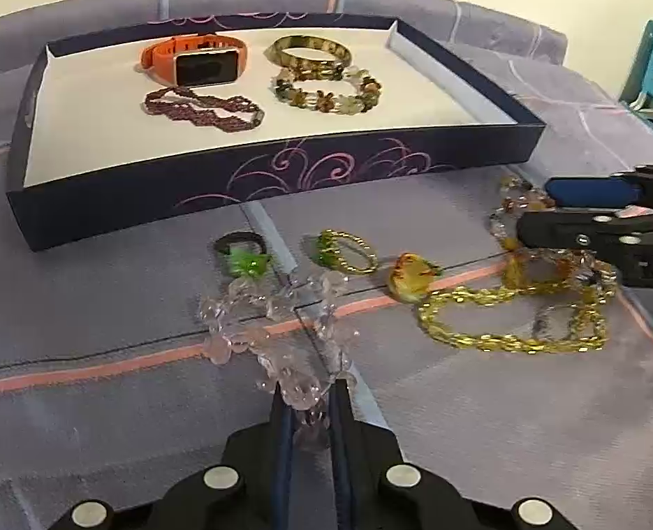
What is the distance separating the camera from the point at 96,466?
0.101 meters

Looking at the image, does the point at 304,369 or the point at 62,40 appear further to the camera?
the point at 62,40

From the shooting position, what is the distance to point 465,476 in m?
0.120

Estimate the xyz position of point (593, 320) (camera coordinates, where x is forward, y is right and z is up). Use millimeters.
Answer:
(176, 128, -25)

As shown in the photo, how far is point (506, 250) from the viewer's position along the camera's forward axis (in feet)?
0.650

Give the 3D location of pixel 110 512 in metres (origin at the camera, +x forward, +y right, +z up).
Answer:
(0.062, -0.039, -0.045)

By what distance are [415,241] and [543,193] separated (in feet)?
0.370

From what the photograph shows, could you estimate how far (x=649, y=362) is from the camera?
0.542 feet

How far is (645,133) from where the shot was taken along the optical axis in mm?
393

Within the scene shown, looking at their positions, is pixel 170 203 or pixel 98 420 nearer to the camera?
pixel 98 420

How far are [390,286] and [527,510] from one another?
10.7 centimetres

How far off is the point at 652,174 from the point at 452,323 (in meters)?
0.157

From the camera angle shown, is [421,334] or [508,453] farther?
[421,334]

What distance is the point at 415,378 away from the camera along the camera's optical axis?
0.469 feet

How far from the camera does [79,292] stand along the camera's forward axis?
0.140 meters

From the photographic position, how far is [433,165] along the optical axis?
22.5 centimetres

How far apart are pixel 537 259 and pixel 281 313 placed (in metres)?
0.131

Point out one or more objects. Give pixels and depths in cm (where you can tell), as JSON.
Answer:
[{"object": "amber pendant", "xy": [413, 276], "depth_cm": 16.4}, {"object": "orange watch", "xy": [193, 63], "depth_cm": 23.8}, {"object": "yellow bead chain", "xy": [507, 325]}, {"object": "mixed amber bead necklace", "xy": [535, 255]}, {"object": "maroon bracelet", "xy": [203, 108]}, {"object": "dark blue tray", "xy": [276, 178], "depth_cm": 18.4}]
